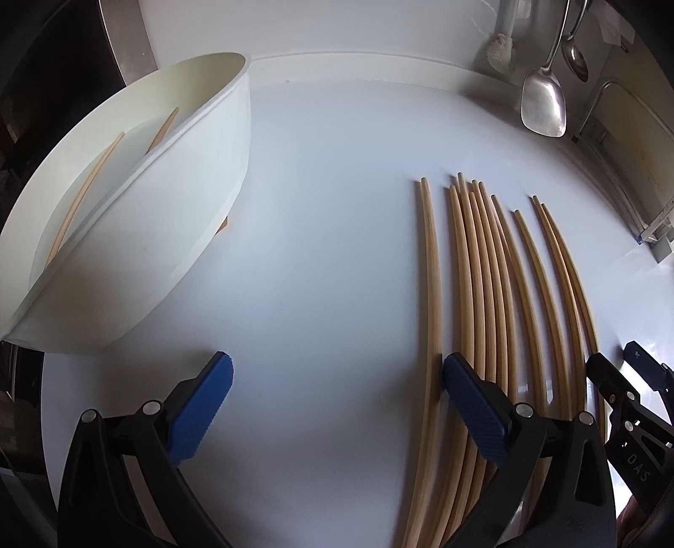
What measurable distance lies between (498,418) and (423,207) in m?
0.132

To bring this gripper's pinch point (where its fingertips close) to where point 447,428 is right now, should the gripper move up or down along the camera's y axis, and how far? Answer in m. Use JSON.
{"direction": "down", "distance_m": 0.034}

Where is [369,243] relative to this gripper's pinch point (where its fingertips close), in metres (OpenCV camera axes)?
(0.019, -0.056, 0.013)

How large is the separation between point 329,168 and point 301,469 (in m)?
0.182

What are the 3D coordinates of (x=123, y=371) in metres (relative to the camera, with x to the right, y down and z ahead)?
(-0.126, 0.053, 0.107)

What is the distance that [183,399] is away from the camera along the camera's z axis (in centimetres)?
7.0

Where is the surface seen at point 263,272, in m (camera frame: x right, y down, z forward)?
(-0.039, -0.005, 0.136)

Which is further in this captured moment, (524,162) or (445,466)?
(524,162)

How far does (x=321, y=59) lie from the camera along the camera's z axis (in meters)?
0.238

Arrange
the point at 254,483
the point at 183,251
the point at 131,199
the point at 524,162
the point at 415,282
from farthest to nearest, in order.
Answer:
the point at 524,162, the point at 415,282, the point at 183,251, the point at 254,483, the point at 131,199

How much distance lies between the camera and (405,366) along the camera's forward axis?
0.372ft

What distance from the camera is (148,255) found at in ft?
0.290

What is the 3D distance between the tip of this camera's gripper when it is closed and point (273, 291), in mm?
44

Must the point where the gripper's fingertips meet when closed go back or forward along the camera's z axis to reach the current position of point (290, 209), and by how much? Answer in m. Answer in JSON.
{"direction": "forward", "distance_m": 0.024}

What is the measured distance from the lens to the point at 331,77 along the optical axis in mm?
261

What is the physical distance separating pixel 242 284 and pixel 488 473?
0.536 feet

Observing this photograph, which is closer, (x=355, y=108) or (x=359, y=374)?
(x=359, y=374)

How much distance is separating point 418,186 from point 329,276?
0.305 feet

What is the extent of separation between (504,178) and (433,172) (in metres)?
0.073

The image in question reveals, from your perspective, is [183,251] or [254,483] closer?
[254,483]

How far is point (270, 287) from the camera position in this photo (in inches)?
5.18

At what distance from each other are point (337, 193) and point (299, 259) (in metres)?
0.054

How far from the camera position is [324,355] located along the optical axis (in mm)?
116

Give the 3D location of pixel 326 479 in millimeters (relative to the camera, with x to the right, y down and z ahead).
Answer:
(-5, 87, 90)

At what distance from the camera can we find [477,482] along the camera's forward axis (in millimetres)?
82

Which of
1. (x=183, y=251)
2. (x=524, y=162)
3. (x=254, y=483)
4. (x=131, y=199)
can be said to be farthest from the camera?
(x=524, y=162)

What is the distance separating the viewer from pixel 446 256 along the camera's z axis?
5.51 inches
